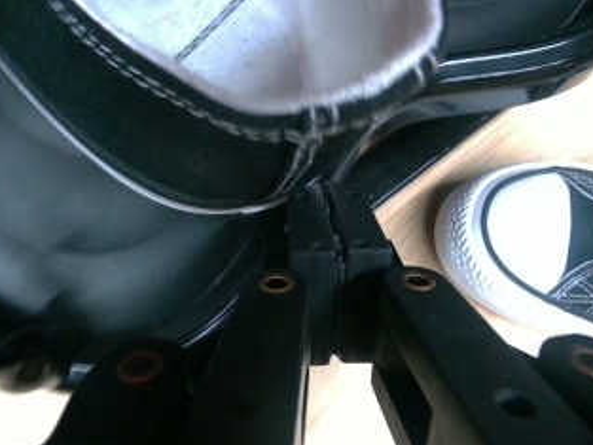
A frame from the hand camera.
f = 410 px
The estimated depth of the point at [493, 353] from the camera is 6.0 cm.
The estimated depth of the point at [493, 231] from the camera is 19.1 cm.
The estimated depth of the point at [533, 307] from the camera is 19.6 cm.
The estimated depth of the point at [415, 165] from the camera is 23.6 cm.
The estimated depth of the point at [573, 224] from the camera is 18.7 cm.
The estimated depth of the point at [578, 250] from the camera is 18.4 cm.
